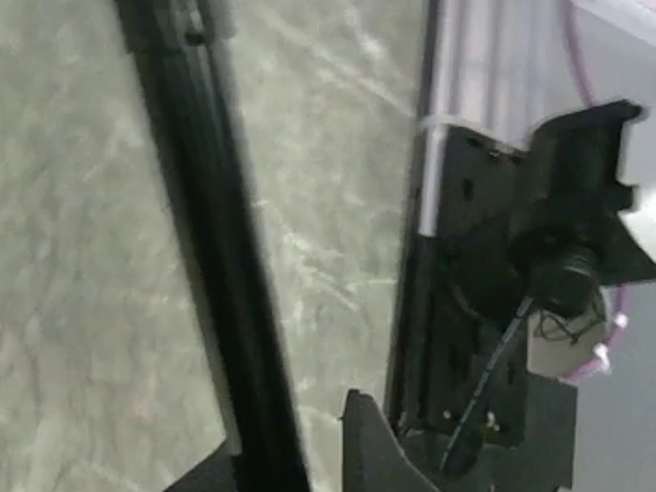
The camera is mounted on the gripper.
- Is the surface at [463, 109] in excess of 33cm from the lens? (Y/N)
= Y
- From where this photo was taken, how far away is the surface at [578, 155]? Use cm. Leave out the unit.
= 38.5
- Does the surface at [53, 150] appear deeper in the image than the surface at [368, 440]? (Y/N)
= Y
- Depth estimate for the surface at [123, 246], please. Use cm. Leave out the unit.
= 41.5
